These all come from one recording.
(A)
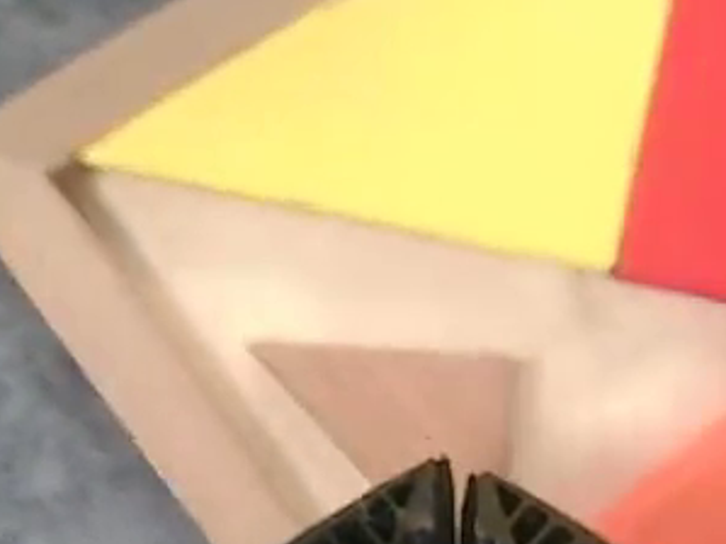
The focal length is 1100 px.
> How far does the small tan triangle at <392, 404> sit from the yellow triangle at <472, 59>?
Approx. 47mm
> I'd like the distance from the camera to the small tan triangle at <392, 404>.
Approx. 150mm
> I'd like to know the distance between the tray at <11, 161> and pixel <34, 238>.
Approx. 10mm
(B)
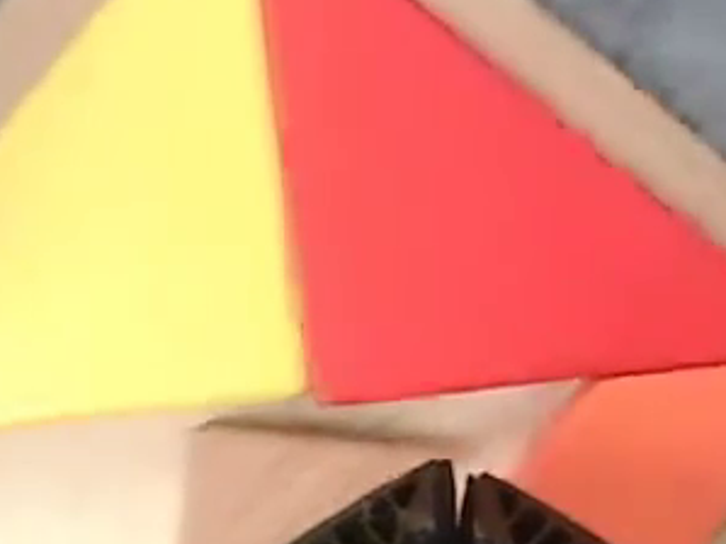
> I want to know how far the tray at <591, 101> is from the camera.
Approx. 146mm
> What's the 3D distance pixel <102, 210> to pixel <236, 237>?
Approx. 17mm
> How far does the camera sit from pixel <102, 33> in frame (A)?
Approx. 151mm
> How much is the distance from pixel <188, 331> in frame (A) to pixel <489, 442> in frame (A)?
Approx. 43mm
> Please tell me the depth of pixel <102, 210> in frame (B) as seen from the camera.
Approx. 143mm
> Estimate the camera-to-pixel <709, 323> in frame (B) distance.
Approx. 141mm
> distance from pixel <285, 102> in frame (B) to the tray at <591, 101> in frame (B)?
Approx. 40mm
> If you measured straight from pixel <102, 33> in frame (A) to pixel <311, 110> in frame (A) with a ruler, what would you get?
Approx. 30mm
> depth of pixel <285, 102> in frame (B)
Approx. 143mm
